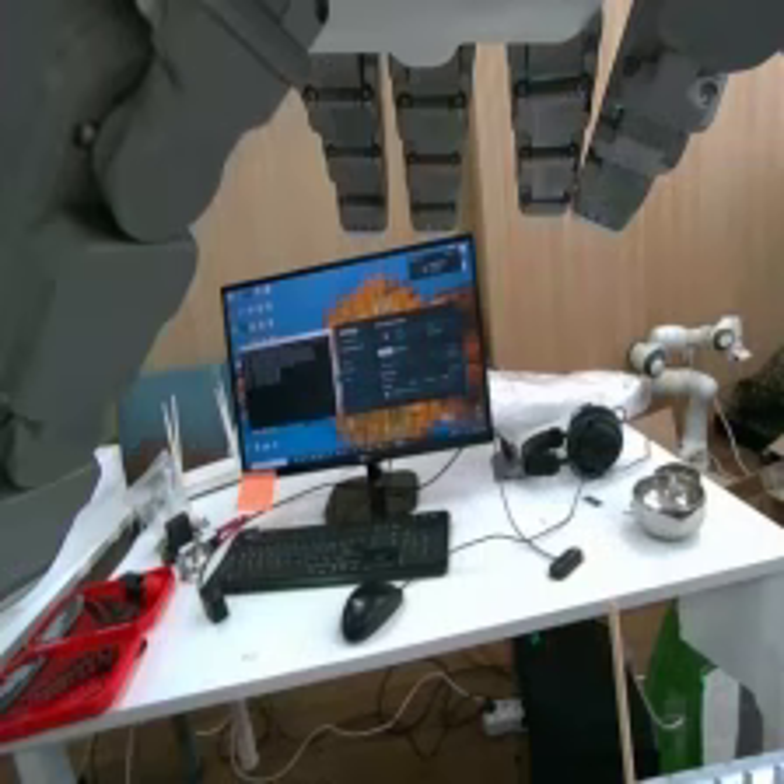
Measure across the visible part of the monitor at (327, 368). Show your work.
Actual size ≈ 53.6 cm
Edges: (231, 382), (481, 348)
Apparent size = √((481 - 231)² + (382 - 348)²) = 252 px
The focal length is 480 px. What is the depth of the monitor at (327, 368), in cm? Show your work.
Distance = focal length · actual size / apparent size = 480 · 53.6 / 252 = 102.1 cm
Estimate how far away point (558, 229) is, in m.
2.417
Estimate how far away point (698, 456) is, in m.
2.504
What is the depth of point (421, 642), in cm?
67.2
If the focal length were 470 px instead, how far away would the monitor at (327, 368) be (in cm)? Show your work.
Distance = focal length · actual size / apparent size = 470 · 53.6 / 252 = 100.0 cm
